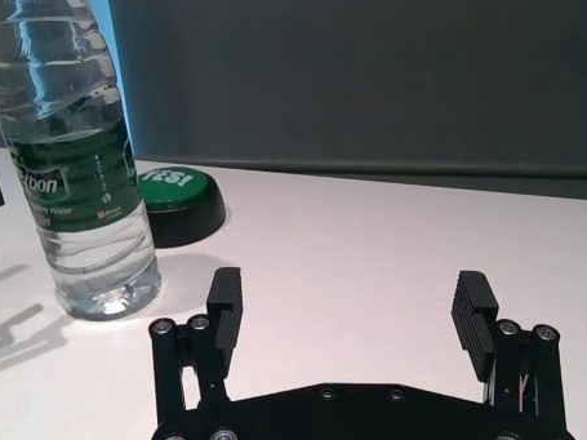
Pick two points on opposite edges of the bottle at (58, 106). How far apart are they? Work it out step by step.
True span ≈ 6.0 cm
Endpoints: (0, 126), (116, 87)
Span in pixels = √((116 - 0)² + (126 - 87)²) = 122 px
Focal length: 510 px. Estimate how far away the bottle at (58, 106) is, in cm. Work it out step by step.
Distance from the camera = focal length · true span / span in pixels = 510 · 6.0 / 122 = 25.1 cm
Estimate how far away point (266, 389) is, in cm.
27.2
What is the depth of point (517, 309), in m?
0.325
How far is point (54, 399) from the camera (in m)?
0.267
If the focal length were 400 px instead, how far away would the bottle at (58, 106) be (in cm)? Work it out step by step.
Distance from the camera = focal length · true span / span in pixels = 400 · 6.0 / 122 = 19.7 cm
